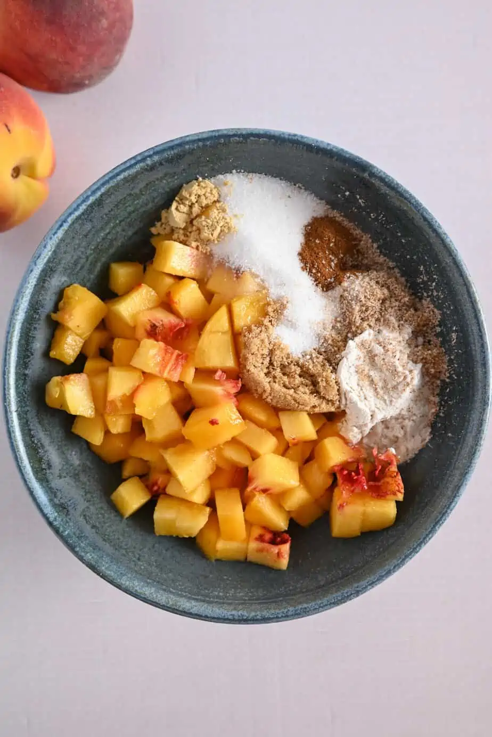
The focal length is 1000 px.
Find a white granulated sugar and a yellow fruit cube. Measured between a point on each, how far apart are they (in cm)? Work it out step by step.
White granulated sugar: pixel (276, 249), depth ≈ 44.9 cm
Yellow fruit cube: pixel (213, 425), depth ≈ 43.3 cm
Gap across the image ≈ 8.3 cm
Depth gap = 44.9 - 43.3 = 1.6 cm
Distance = √(gap across the image² + depth gap²) = √(8.3² + 1.6²) = 8.5 cm
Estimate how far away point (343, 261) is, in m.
0.463
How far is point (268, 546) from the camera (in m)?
0.447
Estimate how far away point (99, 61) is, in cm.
46.5
